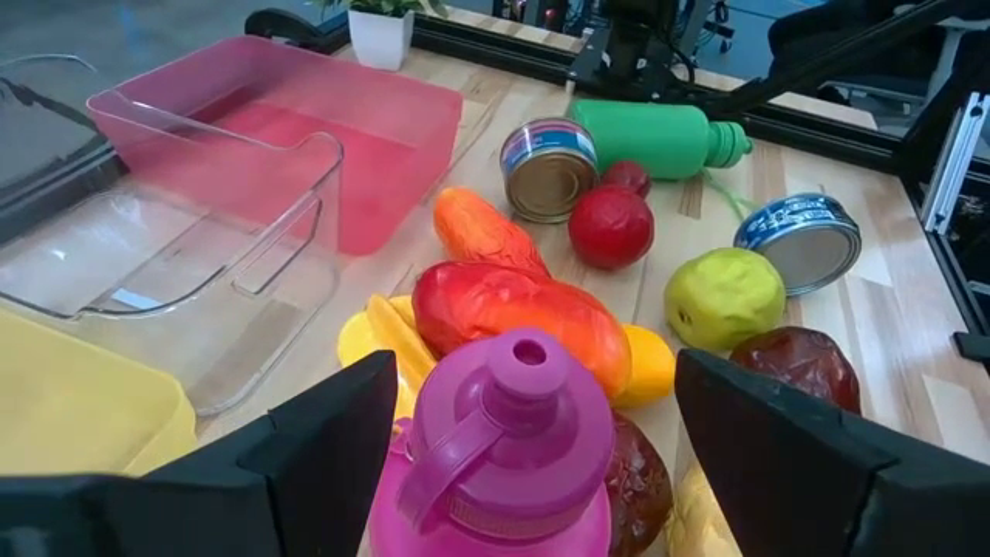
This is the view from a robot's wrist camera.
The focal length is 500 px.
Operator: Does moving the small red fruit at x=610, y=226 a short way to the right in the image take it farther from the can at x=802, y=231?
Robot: no
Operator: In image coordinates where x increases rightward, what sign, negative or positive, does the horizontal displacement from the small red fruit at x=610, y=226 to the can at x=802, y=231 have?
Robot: positive
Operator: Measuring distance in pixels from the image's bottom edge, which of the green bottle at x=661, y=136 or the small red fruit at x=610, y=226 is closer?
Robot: the small red fruit
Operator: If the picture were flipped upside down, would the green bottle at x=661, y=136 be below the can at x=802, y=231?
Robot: yes
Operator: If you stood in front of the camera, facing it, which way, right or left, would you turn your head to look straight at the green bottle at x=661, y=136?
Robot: left
